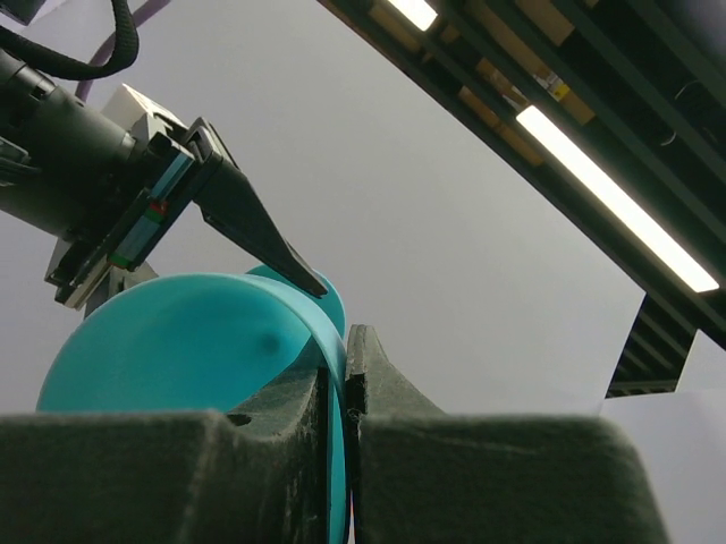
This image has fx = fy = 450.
Q1. Quick one: depth of the spot at (x=192, y=359)? (in cm) Just the number.
A1. 16.1

Q2. Depth to the spot at (x=695, y=309), please. (in cm) Just the number.
A2. 196.8

Q3. How far does the spot at (x=169, y=371) lie from the point of view of this shot? (in cm) Just the number.
A3. 15.7

Q4. At what distance from the camera does the spot at (x=102, y=221) appear? (in cm) Just the number.
A4. 18.5

Q5. What's the front-to-back distance from the spot at (x=209, y=307) to the spot at (x=439, y=37), relative to the camera? (in cm) Just the number.
A5. 154.3

Q6. The spot at (x=209, y=307) to the spot at (x=439, y=37), how far? (in cm) Just the number.
A6. 182.7

Q7. I'd like the distance from the camera to the spot at (x=290, y=56). (in cm) Just the number.
A7. 80.0

